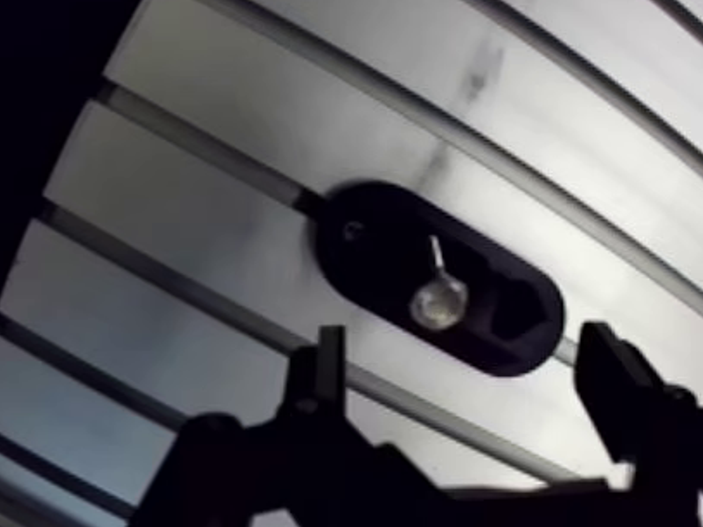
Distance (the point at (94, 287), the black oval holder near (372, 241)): 10.6 cm
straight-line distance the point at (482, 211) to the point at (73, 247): 15.5 cm
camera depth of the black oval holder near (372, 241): 23.5 cm
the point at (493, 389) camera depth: 26.2 cm
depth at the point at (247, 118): 23.3 cm
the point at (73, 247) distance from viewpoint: 23.4 cm
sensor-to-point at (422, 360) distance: 25.6 cm
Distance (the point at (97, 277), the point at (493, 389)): 16.2 cm
